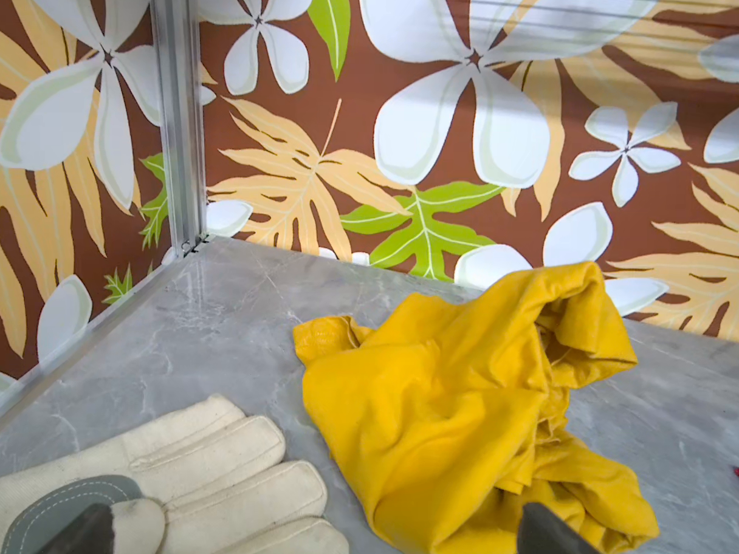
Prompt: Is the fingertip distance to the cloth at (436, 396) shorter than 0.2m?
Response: Yep

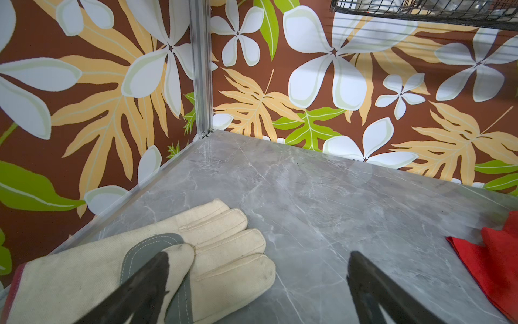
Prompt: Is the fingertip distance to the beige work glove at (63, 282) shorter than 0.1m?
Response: Nope

